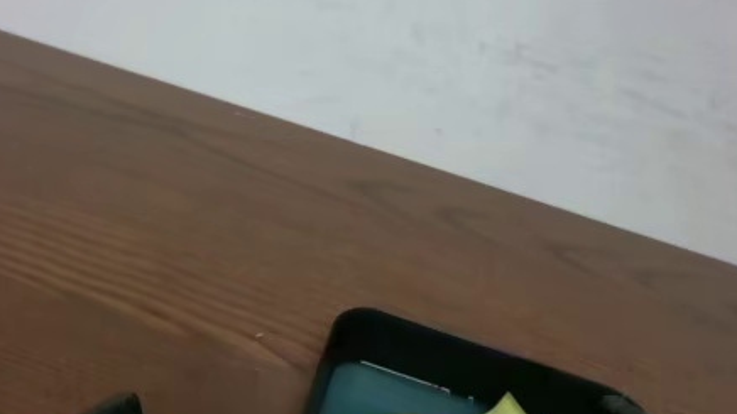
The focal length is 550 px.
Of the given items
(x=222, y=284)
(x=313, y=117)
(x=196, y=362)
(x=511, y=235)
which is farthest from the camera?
(x=313, y=117)

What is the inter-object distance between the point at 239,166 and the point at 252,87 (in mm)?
122

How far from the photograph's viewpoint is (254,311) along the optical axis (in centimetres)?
34.2

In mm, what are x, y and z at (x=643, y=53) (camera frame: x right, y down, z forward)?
(259, -145, 521)

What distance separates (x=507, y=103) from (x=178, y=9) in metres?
0.339

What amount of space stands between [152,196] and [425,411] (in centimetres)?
25.6

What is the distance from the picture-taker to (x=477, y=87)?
1.810ft

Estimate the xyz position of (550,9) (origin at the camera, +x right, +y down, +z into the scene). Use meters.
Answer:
(0.167, -0.182, 0.511)

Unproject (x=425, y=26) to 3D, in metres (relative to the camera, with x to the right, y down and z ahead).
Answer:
(0.054, -0.171, 0.529)

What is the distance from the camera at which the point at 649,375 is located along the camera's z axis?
1.310 feet

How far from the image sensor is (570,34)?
0.520 m

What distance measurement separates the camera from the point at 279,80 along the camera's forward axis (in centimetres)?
56.8

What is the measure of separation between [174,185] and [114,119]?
0.383ft

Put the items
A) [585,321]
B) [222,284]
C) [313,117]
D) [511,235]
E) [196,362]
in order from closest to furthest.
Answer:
1. [196,362]
2. [222,284]
3. [585,321]
4. [511,235]
5. [313,117]

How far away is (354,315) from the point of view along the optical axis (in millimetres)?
302

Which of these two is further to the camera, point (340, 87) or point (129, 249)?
point (340, 87)

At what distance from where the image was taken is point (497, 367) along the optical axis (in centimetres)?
30.5

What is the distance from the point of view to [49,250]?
0.338 m

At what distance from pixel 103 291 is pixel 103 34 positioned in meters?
0.350

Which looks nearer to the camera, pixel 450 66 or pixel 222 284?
pixel 222 284

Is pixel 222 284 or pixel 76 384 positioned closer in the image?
pixel 76 384

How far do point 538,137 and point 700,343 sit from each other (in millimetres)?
244

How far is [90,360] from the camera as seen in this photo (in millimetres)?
279
